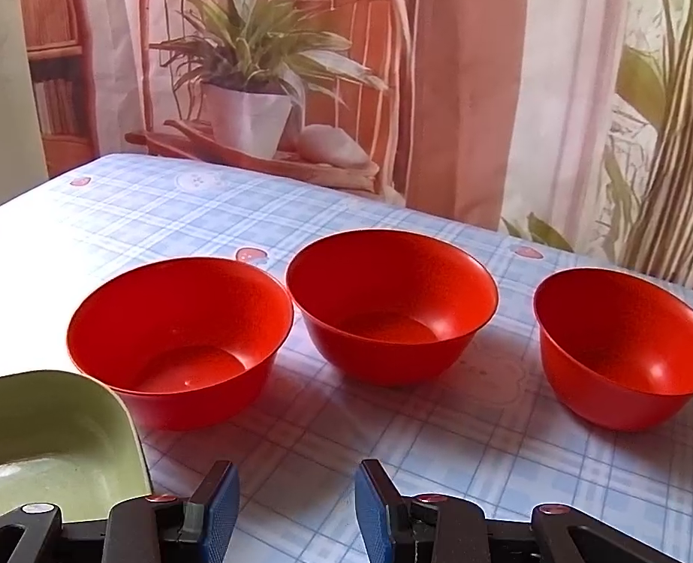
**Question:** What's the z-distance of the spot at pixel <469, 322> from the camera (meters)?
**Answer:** 0.323 m, roughly.

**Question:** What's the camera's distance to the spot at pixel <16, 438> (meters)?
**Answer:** The depth is 0.234 m.

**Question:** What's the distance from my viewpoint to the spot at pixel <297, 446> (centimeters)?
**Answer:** It's 27.6 cm away.

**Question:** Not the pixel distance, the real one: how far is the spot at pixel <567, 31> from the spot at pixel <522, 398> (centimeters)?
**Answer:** Around 35.1 cm.

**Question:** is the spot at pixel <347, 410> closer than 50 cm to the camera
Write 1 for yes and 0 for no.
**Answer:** 1

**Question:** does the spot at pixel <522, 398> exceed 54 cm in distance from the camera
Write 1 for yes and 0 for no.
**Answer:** 0

